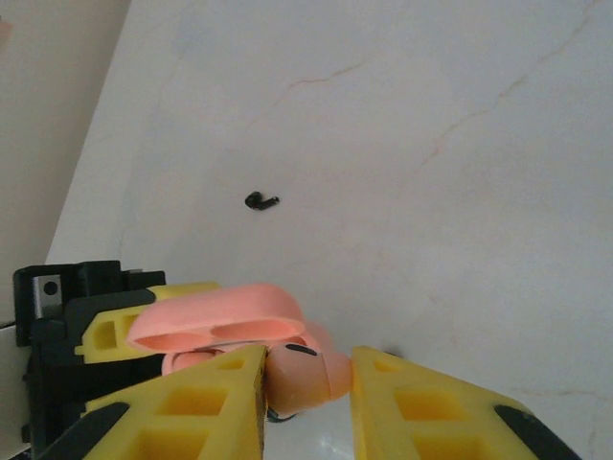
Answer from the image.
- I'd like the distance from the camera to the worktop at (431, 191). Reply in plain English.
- From where the picture was taken, the worktop at (431, 191) is about 0.248 m away.
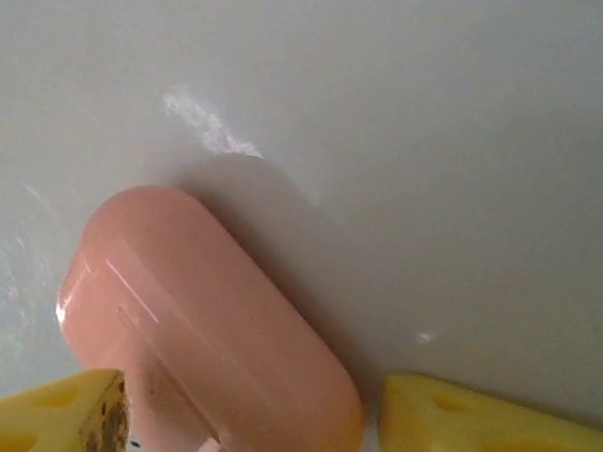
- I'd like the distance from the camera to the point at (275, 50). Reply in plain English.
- From where the picture was taken, the point at (275, 50) is about 0.083 m away.
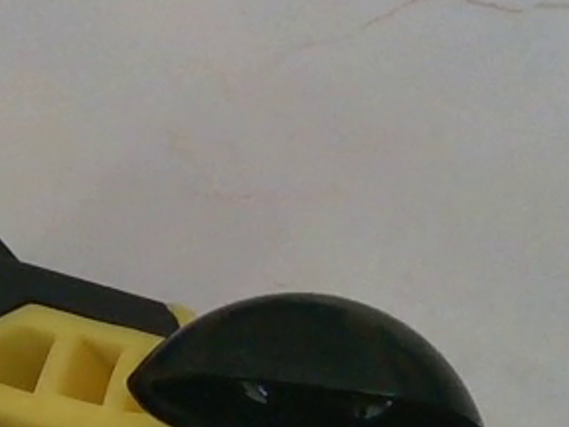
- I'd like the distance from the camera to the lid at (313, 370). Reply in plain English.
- From where the picture was taken, the lid at (313, 370) is about 0.092 m away.
